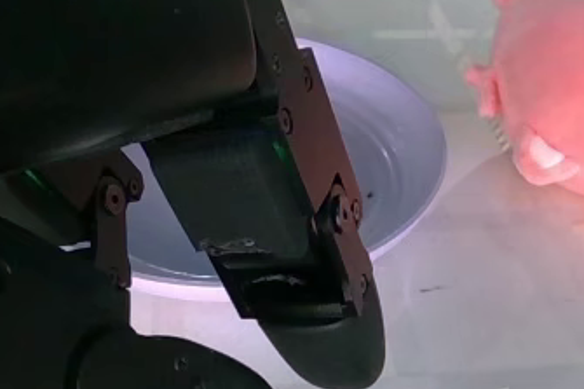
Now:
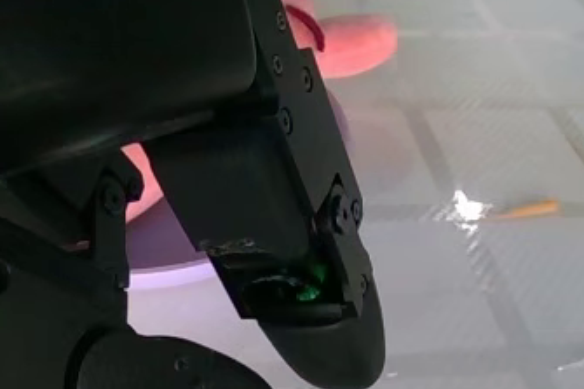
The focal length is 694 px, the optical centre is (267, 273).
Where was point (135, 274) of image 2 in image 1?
hidden
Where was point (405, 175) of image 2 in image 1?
[493, 180]
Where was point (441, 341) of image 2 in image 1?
[550, 354]
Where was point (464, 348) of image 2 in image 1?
[574, 361]
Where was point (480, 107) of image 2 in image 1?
hidden
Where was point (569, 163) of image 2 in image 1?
out of view
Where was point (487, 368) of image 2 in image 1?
out of view
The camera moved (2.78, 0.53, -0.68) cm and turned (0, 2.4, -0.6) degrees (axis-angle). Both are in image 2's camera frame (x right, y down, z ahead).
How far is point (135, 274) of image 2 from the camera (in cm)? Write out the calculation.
In image 1: hidden, so can't triangulate
Depth ≈ 27.6 cm
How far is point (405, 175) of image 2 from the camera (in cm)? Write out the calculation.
In image 1: (493, 180)
Lens distortion: small
Without the rotation = (493, 180) rotated by (0, -2.4, 0.6) degrees = (462, 183)
Shift in x = 462 - 405 = 57 px
Pixels from centre = 462 - 267 = 195 px
Depth = (focal length * move right - pixels from centre * move ahead) / shift = (694 * 2.78 - 195 * (-0.68)) / 57 = (1929.32 - (-132.6)) / 57 = 2061.92 / 57 = 36.2 cm
